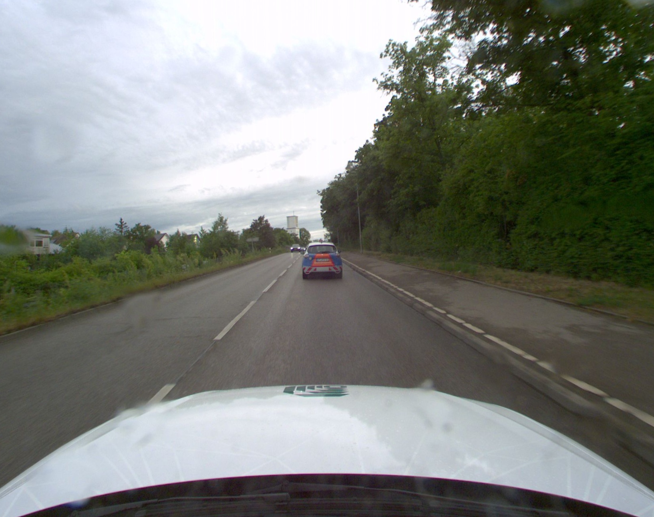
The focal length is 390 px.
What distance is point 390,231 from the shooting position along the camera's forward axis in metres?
33.9

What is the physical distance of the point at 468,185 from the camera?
52.6 feet

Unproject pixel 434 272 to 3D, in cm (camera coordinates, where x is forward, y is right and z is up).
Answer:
(1498, 406, -51)

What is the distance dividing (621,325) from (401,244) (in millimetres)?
23013

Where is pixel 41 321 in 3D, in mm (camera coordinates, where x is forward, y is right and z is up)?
(7558, -5716, -1236)

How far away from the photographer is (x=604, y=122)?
8.57 meters

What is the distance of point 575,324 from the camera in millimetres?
5940

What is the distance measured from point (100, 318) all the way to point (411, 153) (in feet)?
52.7

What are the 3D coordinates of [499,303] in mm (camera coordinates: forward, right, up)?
(7864, 3381, -865)

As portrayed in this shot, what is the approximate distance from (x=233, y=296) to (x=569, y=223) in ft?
30.1

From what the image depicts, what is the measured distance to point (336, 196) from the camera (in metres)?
57.9

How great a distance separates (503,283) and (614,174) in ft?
11.2

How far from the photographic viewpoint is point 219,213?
54726 millimetres

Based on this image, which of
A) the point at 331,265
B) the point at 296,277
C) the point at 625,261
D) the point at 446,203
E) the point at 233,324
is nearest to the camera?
the point at 233,324

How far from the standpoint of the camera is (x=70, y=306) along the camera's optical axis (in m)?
8.61

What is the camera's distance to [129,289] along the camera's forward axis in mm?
11434

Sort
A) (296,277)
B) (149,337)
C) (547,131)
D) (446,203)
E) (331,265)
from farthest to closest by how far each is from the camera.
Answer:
(446,203) → (296,277) → (331,265) → (547,131) → (149,337)

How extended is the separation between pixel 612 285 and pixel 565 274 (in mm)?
1790

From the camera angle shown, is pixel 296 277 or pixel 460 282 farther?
pixel 296 277

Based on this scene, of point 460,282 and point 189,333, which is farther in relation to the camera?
point 460,282

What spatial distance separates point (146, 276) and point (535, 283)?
13.3 m

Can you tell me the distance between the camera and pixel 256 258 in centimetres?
3730

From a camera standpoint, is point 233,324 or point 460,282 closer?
point 233,324
